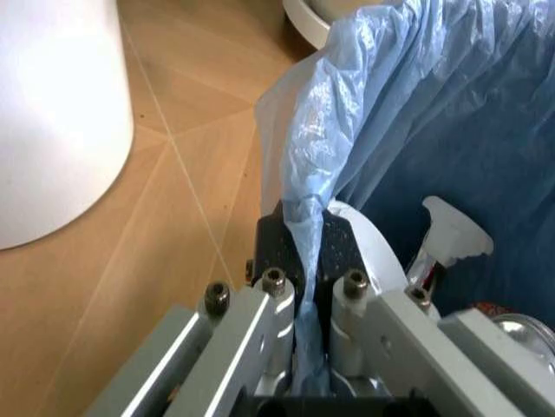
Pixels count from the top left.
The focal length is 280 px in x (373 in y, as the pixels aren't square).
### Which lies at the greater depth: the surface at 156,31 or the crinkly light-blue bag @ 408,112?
The surface at 156,31

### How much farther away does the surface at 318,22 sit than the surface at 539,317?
Approximately 17.1 inches

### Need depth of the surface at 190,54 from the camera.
Approximately 25.1 inches

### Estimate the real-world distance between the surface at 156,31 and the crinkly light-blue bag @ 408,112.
Approximately 25.5 inches

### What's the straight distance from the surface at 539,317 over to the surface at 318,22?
Approximately 22.8 inches

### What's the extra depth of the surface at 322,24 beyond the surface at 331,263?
Approximately 20.6 inches

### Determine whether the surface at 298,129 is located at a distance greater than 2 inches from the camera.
Yes

